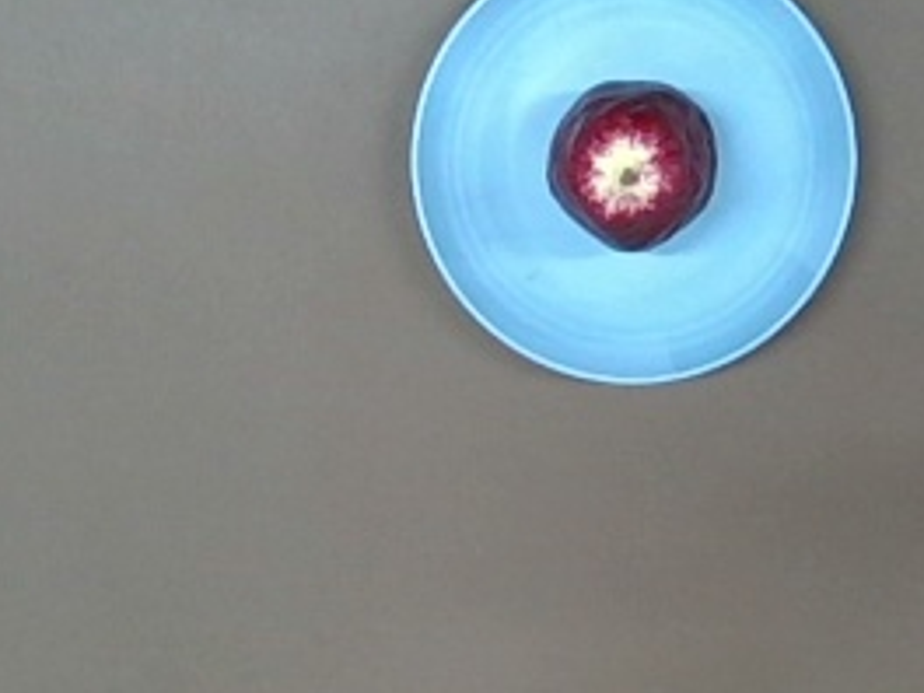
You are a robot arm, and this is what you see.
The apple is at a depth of 55 cm.
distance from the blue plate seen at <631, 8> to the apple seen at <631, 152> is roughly 10 cm
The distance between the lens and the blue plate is 61 cm.
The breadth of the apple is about 7 cm.
